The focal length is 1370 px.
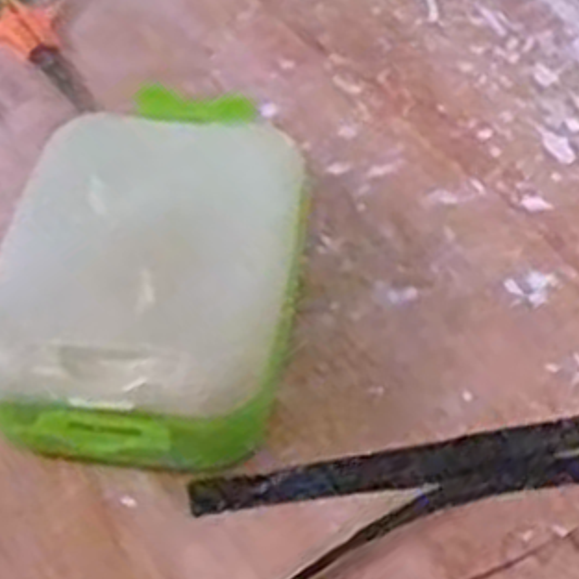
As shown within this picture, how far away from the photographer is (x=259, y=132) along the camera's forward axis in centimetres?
61.4

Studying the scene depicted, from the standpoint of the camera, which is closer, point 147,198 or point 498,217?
point 147,198

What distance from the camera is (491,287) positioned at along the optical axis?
640mm

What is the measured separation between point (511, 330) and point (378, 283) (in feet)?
0.22

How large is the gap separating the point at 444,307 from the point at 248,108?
12.8cm

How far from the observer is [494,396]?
591mm

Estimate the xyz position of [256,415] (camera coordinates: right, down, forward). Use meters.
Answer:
(-0.014, 0.052, 0.570)

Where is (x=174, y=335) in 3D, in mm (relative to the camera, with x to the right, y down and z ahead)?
(-43, 18, 524)

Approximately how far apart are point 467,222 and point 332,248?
0.07 metres

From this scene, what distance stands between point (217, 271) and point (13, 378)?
8.7 centimetres

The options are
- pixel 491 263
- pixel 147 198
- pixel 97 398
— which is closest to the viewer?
pixel 97 398

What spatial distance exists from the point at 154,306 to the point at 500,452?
0.515ft

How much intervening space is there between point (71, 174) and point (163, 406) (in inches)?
4.87

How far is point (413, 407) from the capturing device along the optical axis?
582mm

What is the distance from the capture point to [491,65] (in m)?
0.76

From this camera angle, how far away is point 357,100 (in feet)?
2.41

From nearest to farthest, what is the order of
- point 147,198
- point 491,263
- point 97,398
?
point 97,398, point 147,198, point 491,263

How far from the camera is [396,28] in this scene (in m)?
0.78

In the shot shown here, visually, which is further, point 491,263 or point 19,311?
point 491,263

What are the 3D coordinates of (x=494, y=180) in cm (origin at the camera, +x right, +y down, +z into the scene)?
(10.4, -5.5, 68.9)

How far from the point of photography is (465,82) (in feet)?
2.45

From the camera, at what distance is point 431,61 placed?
759mm
